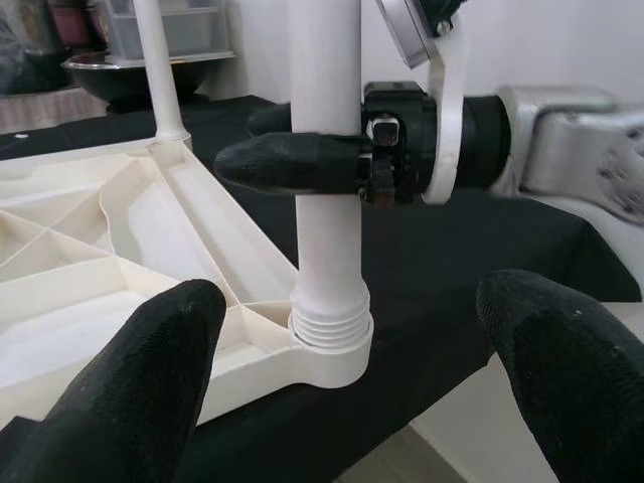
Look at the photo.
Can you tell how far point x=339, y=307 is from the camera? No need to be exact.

Approximately 26 cm

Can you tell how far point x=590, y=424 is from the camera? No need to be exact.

Approximately 7 cm

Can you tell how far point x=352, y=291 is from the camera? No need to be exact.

Approximately 26 cm

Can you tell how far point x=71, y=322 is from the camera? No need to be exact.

Approximately 31 cm

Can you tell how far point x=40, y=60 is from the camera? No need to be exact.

Approximately 105 cm

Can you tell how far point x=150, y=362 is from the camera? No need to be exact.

Approximately 7 cm

